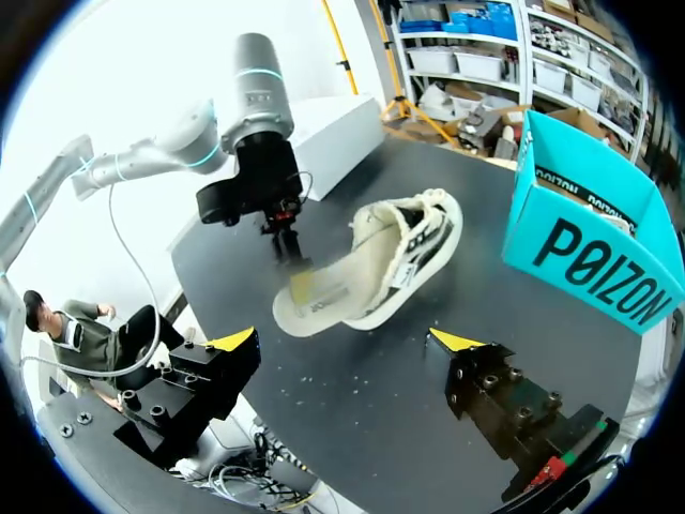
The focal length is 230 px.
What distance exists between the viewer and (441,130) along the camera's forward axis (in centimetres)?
171.1

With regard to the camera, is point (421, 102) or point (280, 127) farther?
point (421, 102)

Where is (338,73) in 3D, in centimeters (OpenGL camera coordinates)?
(-4.8, 170.5, -162.5)

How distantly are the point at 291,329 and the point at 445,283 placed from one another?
22.1 cm

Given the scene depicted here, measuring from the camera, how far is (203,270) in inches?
19.25

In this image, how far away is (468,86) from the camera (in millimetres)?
1600

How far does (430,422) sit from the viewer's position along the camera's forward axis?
8.05 inches

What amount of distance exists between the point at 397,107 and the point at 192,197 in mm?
2069

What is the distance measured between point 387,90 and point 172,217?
2246mm

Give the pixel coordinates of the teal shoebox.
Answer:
(590, 235)

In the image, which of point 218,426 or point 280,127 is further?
point 218,426

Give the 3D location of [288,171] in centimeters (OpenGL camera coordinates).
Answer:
(-5.8, 8.6, -21.9)

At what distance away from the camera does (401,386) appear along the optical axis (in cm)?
24.4

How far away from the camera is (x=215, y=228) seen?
1.892ft

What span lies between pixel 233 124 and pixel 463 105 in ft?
7.543

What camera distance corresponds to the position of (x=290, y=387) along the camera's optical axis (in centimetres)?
28.0

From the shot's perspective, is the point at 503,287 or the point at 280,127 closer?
the point at 280,127

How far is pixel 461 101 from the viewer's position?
157.8 cm
